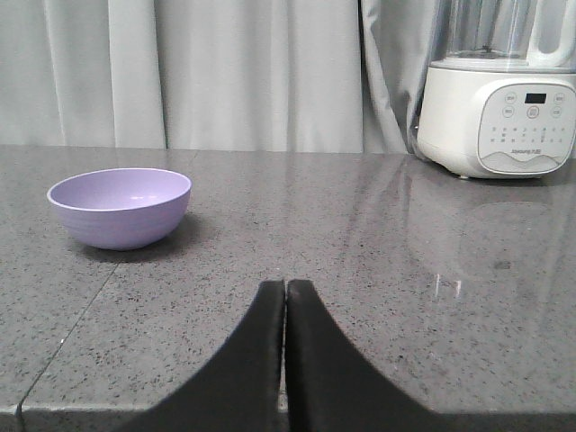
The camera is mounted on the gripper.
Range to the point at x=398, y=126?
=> 34.0 inches.
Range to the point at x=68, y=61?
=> 31.4 inches.
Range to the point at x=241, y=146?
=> 34.0 inches.
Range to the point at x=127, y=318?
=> 13.5 inches.
